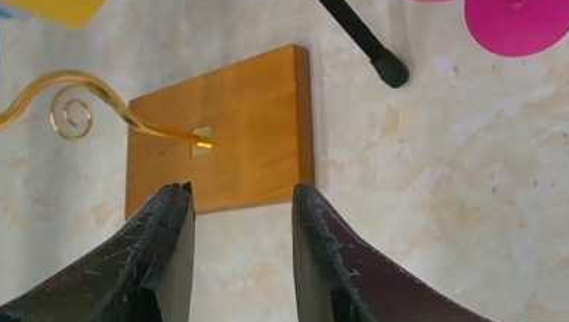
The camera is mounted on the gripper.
Given the surface at (353, 302) and the surface at (263, 58), the farther one from the lens is the surface at (263, 58).
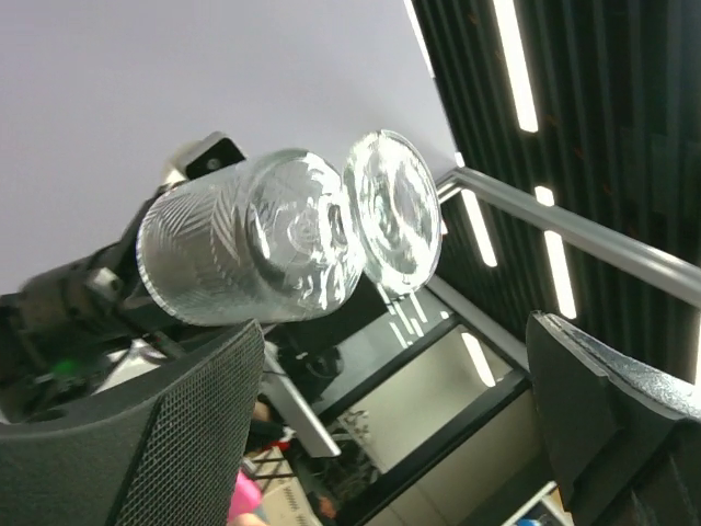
Given the surface at (659, 93) and the surface at (308, 258), the farther one from the lens is the surface at (659, 93).
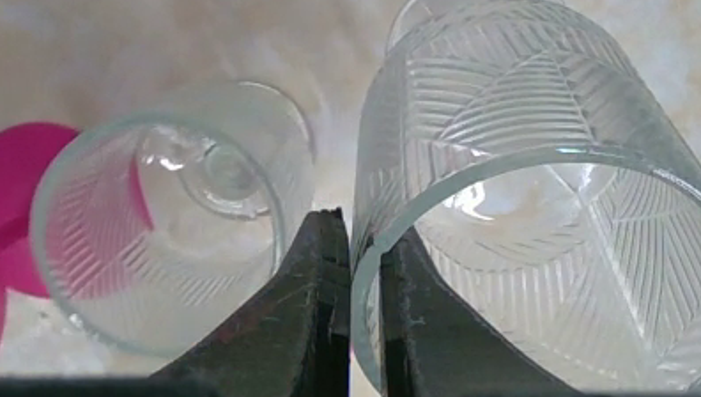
Given the surface at (618, 233) and the surface at (455, 96), the farther one from the lens is the surface at (618, 233).
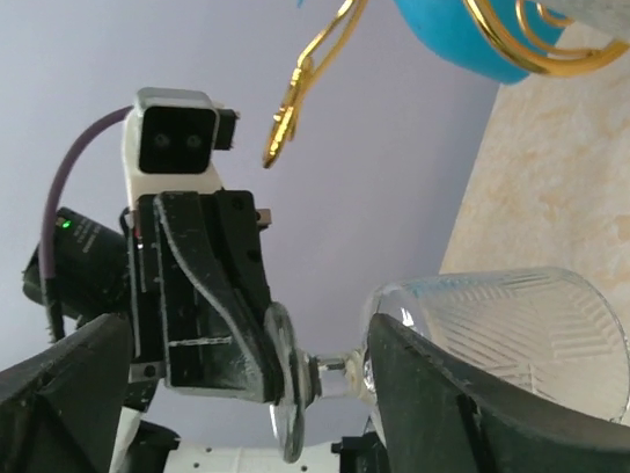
Given the surface at (103, 416) and the surface at (543, 358), the farther one from the lens is the surface at (543, 358).
